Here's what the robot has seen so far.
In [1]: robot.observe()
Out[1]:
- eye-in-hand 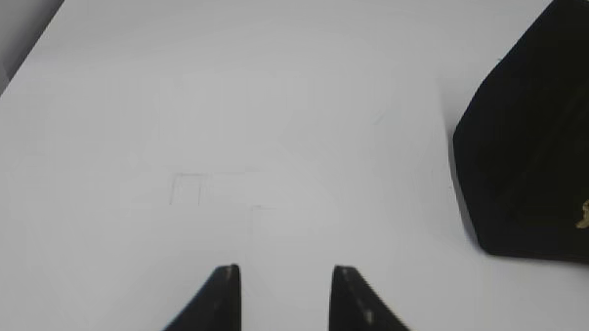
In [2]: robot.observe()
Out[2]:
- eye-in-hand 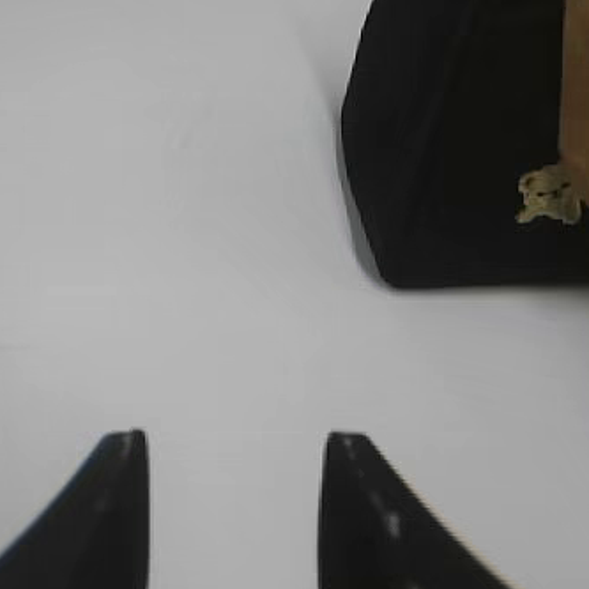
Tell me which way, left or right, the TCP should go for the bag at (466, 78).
Right for the bag at (466, 78).

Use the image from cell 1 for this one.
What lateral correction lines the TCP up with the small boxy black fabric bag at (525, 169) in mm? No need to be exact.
It's 179 mm right.

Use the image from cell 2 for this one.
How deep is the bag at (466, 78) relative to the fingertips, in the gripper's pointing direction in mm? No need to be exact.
246 mm more.

